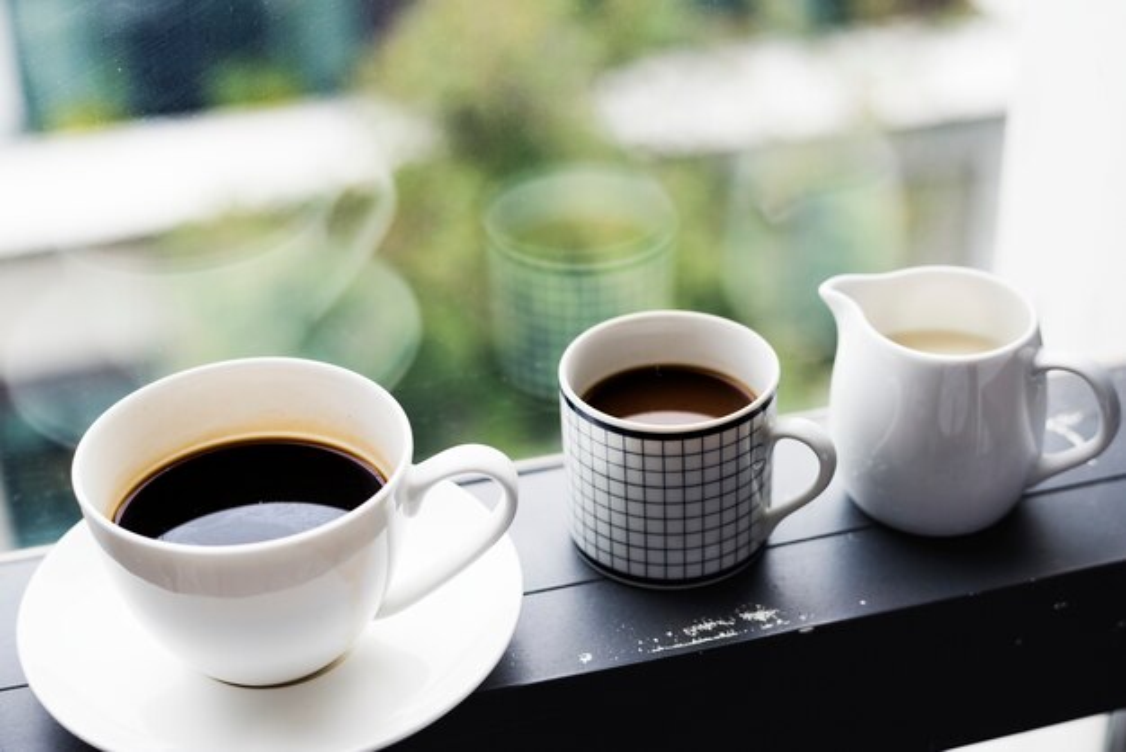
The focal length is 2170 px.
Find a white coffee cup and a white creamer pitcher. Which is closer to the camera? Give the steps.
White coffee cup: at (292, 571), depth ≈ 56.7 cm
White creamer pitcher: at (945, 396), depth ≈ 63.1 cm
Compare the depths: 56.7 < 63.1
Answer: white coffee cup
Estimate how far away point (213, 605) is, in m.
0.569
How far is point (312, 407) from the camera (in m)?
0.629
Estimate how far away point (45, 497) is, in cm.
72.1
